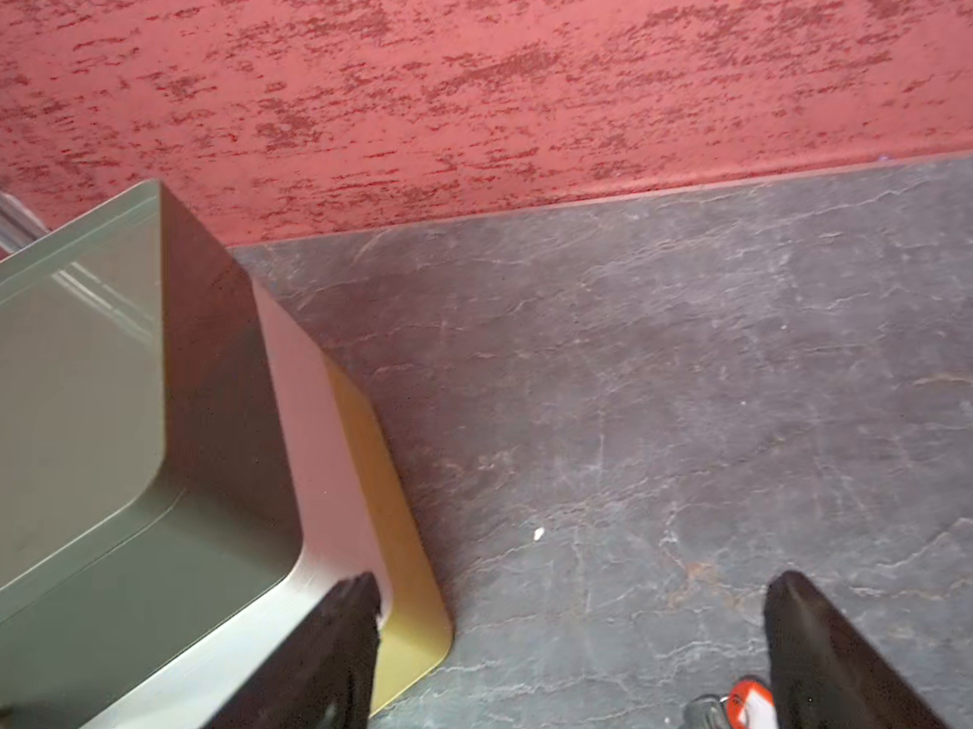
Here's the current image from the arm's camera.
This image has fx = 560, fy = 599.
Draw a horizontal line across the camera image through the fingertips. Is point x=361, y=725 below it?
Yes.

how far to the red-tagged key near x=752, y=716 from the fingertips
Roughly 23.3 centimeters.

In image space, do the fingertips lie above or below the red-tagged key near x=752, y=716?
Above.

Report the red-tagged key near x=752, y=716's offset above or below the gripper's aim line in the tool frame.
19.6 centimeters down.

